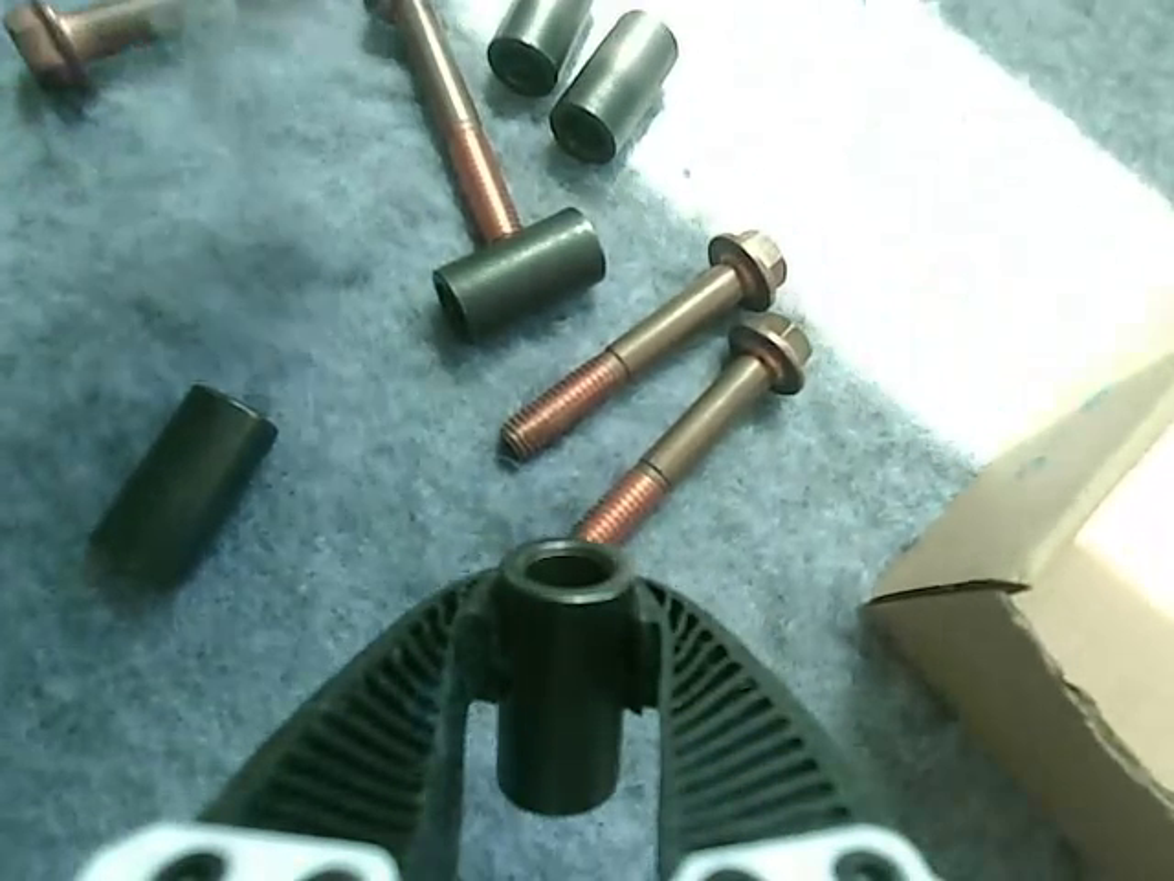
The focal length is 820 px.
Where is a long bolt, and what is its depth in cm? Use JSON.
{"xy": [743, 276], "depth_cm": 18.5}
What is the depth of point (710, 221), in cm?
20.1
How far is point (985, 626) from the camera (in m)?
0.143
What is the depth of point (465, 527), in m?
0.171
